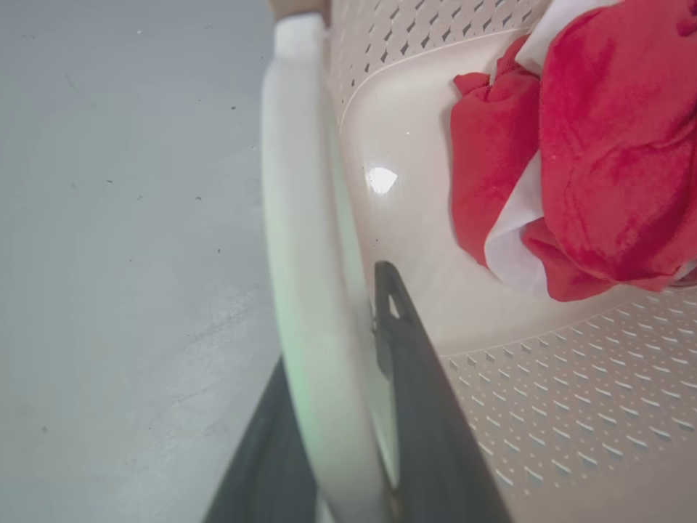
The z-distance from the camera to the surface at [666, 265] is 7.1 inches.
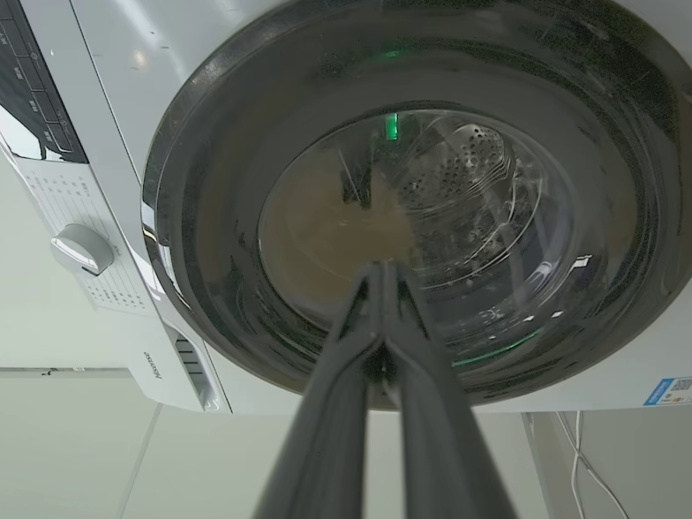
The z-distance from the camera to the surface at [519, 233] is 17.6 inches.
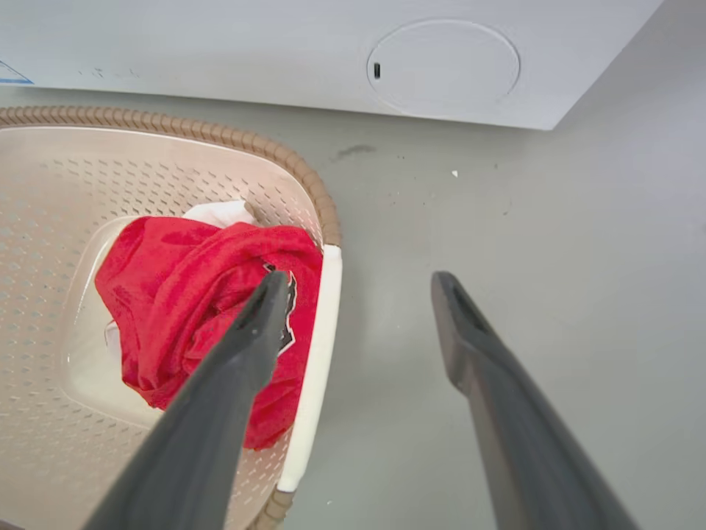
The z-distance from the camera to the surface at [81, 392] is 13.4 inches.
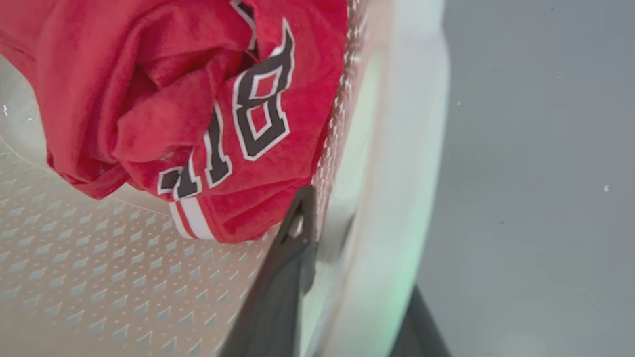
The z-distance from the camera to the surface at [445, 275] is 9.6 inches.
